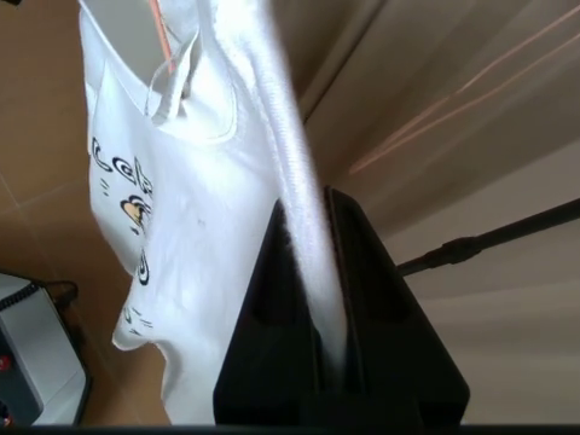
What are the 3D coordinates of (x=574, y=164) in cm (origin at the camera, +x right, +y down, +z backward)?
(48.6, -9.0, -65.4)

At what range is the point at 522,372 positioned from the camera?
3.272 feet

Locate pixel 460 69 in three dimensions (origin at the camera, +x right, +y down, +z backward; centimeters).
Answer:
(32.6, -28.2, -73.3)

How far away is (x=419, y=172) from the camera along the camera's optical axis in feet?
3.139

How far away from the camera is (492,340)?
1.025 metres

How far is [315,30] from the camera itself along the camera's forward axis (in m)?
0.967

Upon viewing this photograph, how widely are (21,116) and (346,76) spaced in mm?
994

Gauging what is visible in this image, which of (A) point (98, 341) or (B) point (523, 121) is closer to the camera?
(B) point (523, 121)

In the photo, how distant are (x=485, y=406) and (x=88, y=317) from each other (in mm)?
1228

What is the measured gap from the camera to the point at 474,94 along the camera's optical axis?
740mm

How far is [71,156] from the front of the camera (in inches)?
46.80

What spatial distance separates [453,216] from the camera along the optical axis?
3.038 ft

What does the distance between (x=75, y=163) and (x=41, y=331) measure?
1.890ft

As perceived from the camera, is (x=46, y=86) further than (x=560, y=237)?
Yes

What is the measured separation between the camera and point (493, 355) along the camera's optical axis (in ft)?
3.451

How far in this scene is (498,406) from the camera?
115.6 centimetres

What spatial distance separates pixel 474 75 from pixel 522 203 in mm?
272

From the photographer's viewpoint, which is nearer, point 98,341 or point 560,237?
point 560,237

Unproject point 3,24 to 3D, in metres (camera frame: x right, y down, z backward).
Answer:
(-0.947, -0.637, -1.243)

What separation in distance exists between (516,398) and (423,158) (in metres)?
0.734

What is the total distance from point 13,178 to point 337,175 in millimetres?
971
